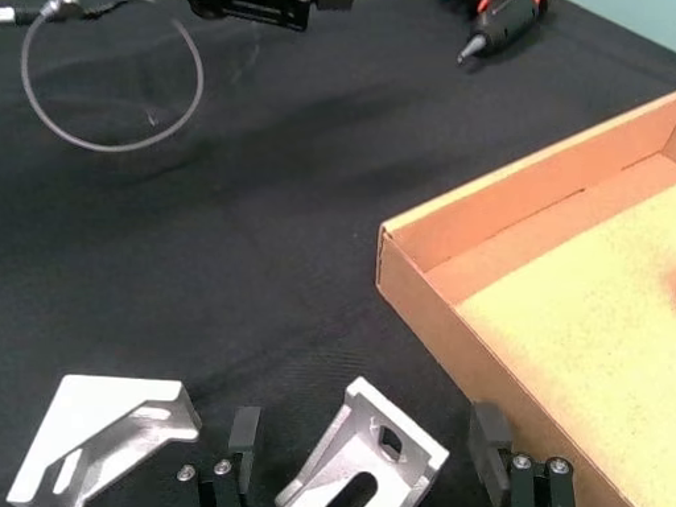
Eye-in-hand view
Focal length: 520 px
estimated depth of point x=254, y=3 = 9.1 inches.
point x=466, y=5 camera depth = 16.2 inches.
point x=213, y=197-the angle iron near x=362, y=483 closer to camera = The angle iron near x=362, y=483.
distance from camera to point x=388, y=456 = 6.9 inches.
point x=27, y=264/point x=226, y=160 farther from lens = Point x=226, y=160.
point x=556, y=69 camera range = 14.3 inches.
